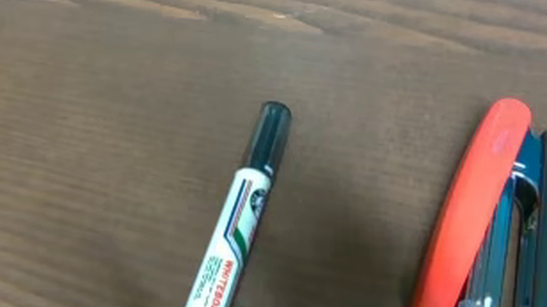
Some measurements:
In this photo, of pixel (386, 91) and pixel (247, 238), the more distant one is pixel (386, 91).
Seen from the camera, pixel (418, 268) lies at a depth of 9.2 in.
The distance between the lens and pixel (55, 142) is 10.1 in.
Pixel (514, 306) has a depth from the camera of 8.8 in.
Between pixel (428, 54) and pixel (320, 167), the one that lies farther from the camera is pixel (428, 54).
